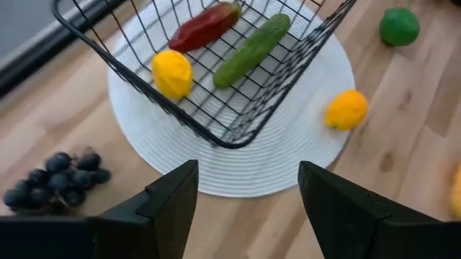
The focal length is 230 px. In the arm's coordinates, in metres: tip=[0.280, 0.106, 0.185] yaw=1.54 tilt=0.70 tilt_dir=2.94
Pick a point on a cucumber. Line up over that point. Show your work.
Cucumber: at (251, 50)
Going straight down, the gripper lands at: (218, 197)
Gap right in the picture ≈ 0.039 m
Gap up in the picture ≈ 0.196 m
Picture right, in the arm's axes = (cos(yaw), sin(yaw)) = (cos(1.54), sin(1.54)) = (0.031, 1.000)
Picture up, in the arm's axes = (-sin(yaw), cos(yaw)) = (-1.000, 0.031)
Move = gap right * picture right + gap up * picture up = 0.039 * (0.031, 1.000) + 0.196 * (-1.000, 0.031) = (-0.195, 0.045) m
Target = tip + move = (0.280, 0.106) + (-0.195, 0.045) = (0.085, 0.151) m
Distance to move = sqrt((-0.195)^2 + 0.045^2) = 0.200 m
Lined up to begin with (within 0.02 m)? 0.200 >= 0.02, so no
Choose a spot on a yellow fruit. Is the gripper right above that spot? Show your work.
Yellow fruit: at (171, 74)
Going straight down, the gripper lands at: (218, 197)
Gap right in the picture ≈ -0.065 m
Gap up in the picture ≈ 0.145 m
Picture right, in the arm's axes = (cos(yaw), sin(yaw)) = (cos(1.54), sin(1.54)) = (0.031, 1.000)
Picture up, in the arm's axes = (-sin(yaw), cos(yaw)) = (-1.000, 0.031)
Move = gap right * picture right + gap up * picture up = -0.065 * (0.031, 1.000) + 0.145 * (-1.000, 0.031) = (-0.147, -0.061) m
Target = tip + move = (0.280, 0.106) + (-0.147, -0.061) = (0.133, 0.045) m
Distance to move = sqrt((-0.147)^2 + (-0.061)^2) = 0.159 m
Lined up (within 0.02 m)? 0.159 >= 0.02, so no
